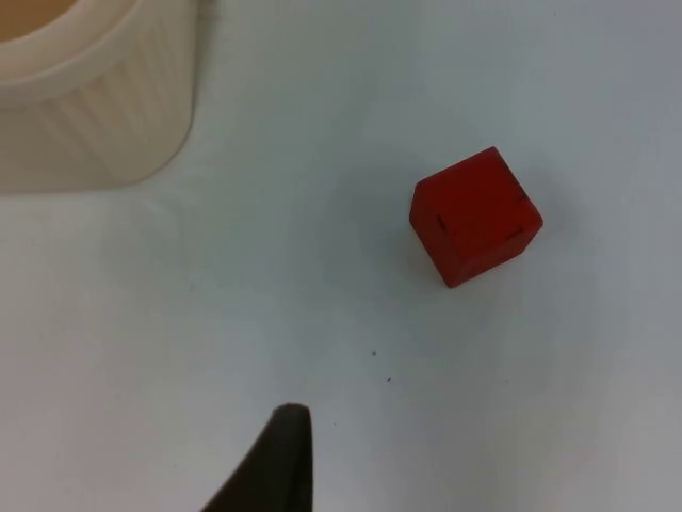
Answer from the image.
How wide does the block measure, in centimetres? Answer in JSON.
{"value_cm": 6.7}
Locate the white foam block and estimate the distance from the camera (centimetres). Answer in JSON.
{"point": null, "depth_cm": null}
